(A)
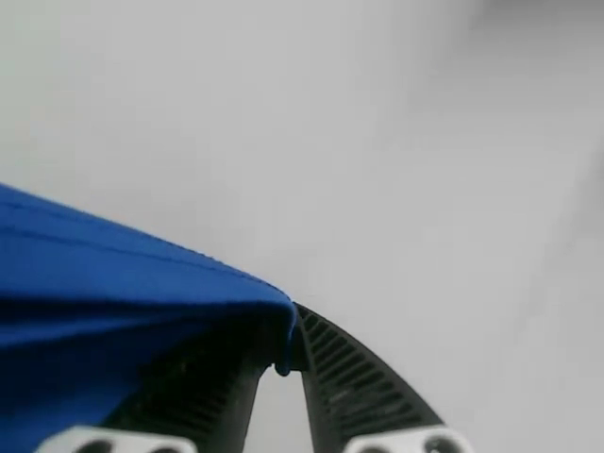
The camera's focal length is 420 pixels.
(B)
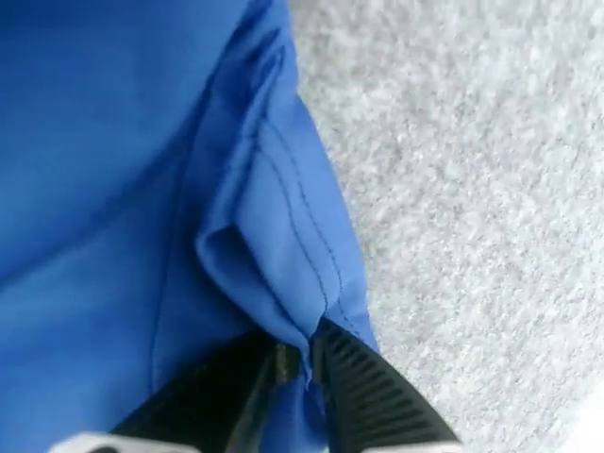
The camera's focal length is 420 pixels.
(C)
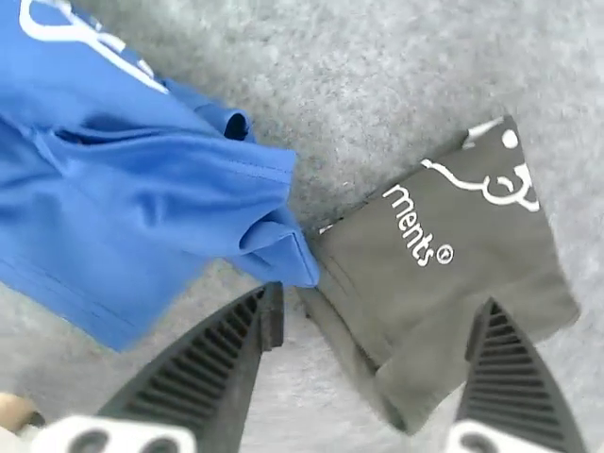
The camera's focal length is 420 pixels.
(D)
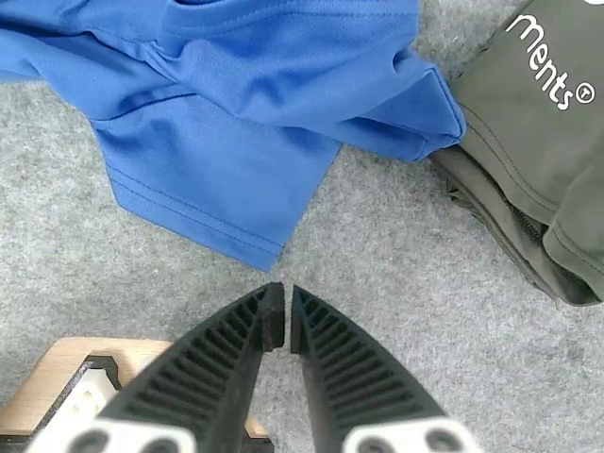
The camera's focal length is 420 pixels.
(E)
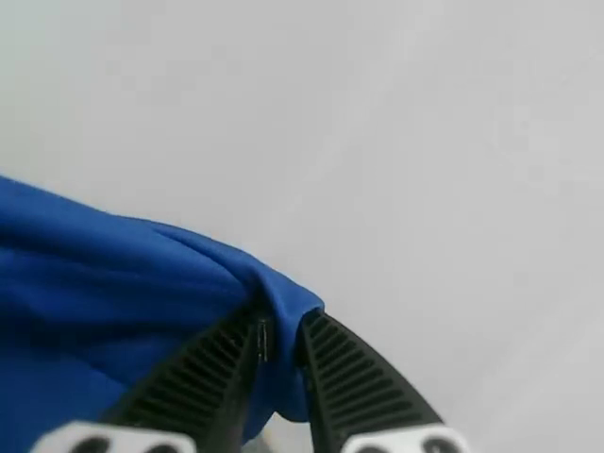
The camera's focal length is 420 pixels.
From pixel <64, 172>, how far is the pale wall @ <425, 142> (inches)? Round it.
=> 18 inches.
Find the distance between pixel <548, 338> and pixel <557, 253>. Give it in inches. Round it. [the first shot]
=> 3 inches.
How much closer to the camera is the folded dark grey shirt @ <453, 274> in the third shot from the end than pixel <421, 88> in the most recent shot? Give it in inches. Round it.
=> 10 inches.
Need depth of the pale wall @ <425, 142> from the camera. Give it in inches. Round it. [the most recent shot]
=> 22 inches.
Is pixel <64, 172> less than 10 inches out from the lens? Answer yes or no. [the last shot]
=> No.
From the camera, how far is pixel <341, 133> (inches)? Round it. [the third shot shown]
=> 10 inches.
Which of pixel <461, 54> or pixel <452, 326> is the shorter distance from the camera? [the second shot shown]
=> Pixel <461, 54>.
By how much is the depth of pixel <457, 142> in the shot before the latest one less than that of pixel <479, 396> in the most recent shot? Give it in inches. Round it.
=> 14 inches.
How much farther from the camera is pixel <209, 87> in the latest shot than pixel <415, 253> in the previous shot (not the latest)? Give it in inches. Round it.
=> 11 inches.
